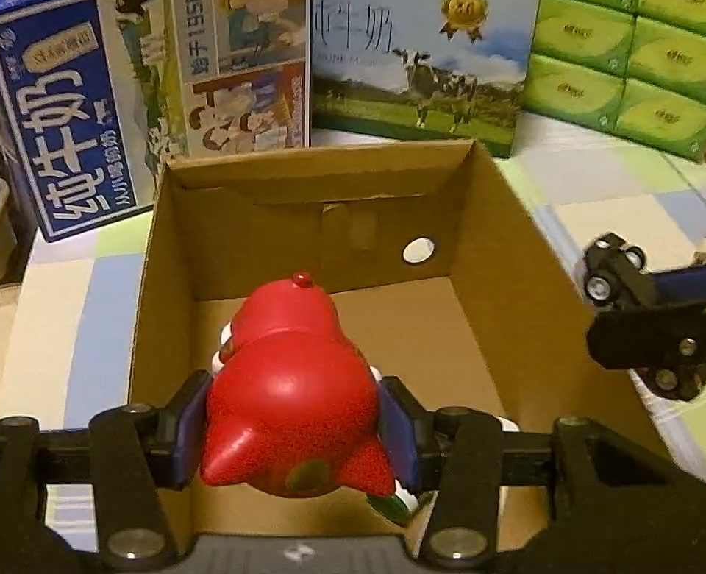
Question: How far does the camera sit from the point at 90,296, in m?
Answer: Approximately 0.41 m.

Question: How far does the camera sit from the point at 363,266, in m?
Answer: Approximately 0.41 m.

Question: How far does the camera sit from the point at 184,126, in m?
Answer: Approximately 0.45 m.

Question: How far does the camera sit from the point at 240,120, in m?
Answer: Approximately 0.48 m.

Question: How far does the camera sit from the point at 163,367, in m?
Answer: Approximately 0.27 m.

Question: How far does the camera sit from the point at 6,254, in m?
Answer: Approximately 1.32 m.

